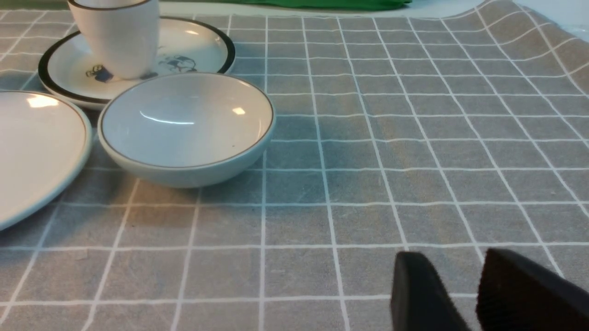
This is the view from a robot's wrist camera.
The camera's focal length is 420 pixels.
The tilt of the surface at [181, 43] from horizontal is 11 deg.
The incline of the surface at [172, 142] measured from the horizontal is 15 deg.
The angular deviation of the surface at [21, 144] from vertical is 87 deg.
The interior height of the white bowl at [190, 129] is 4.0 centimeters.
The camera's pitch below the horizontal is 41 deg.
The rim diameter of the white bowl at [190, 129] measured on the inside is 12.1 centimeters.
